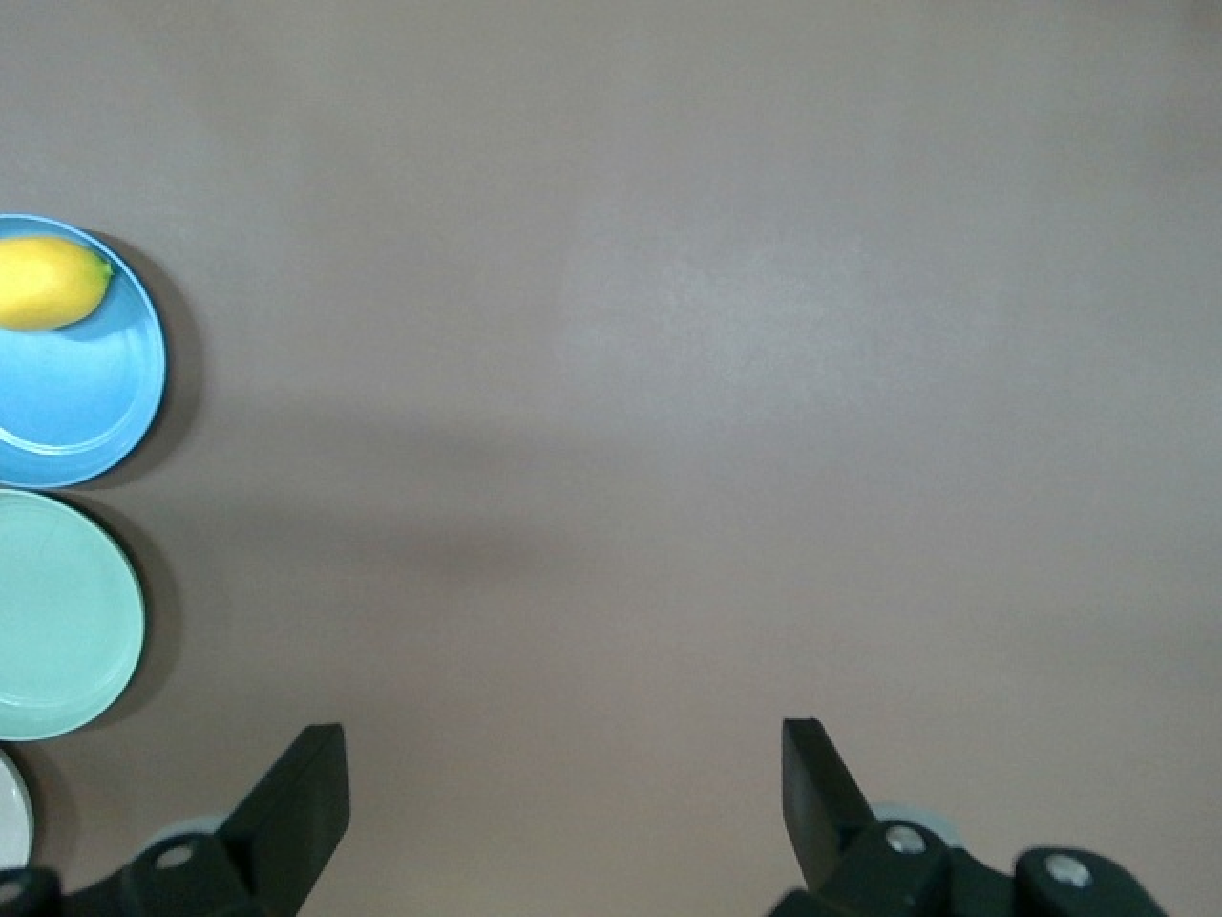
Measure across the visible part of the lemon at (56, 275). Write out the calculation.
Real size ≈ 6.2 cm
Edges: (56, 237), (56, 327)
Apparent size = 327 - 237 = 90 px
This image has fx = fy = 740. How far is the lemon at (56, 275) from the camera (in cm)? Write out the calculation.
Distance = focal length · real size / apparent size = 740 · 6.2 / 90 = 51.0 cm
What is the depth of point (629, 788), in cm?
60.7
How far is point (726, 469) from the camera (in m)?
0.577
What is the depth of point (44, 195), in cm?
54.8
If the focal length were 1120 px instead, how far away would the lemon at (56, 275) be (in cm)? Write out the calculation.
Distance = focal length · real size / apparent size = 1120 · 6.2 / 90 = 77.2 cm
